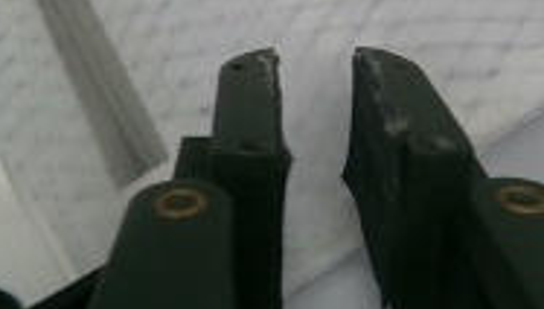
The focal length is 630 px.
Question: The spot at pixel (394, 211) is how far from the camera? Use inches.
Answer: 3.1 inches.

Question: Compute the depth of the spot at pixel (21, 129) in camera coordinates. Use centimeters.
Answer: It's roughly 13.7 centimeters from the lens.

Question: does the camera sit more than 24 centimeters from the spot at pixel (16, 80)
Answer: nope

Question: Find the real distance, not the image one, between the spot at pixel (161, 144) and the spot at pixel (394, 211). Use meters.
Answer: Best guess: 0.064 meters.

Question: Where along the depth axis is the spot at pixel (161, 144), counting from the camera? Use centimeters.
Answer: I'd estimate 13.0 centimeters.

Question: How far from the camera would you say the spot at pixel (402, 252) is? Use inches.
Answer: Estimated at 3.2 inches.

